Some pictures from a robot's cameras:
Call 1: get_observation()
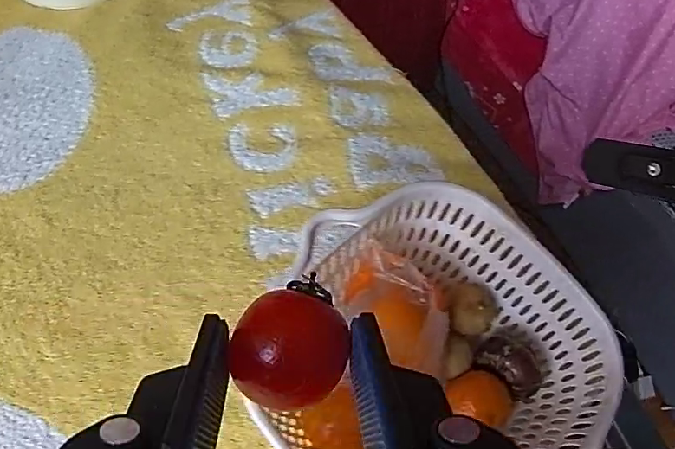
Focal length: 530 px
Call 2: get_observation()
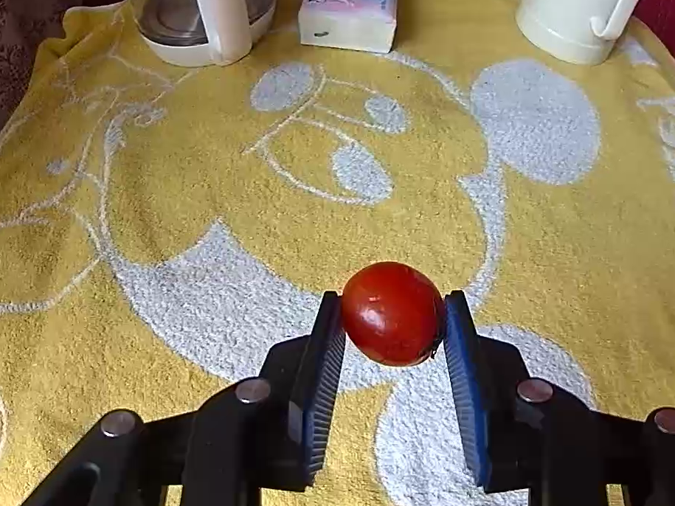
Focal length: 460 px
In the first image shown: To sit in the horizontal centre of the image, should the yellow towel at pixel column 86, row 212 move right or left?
right
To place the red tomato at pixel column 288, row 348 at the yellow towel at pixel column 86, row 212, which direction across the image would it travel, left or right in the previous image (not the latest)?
left
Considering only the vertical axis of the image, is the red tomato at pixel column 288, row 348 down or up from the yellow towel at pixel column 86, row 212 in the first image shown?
down
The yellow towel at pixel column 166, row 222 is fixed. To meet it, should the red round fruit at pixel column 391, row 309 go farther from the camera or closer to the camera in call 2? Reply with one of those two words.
farther
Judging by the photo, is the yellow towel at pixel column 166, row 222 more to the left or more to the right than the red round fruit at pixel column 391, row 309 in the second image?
left
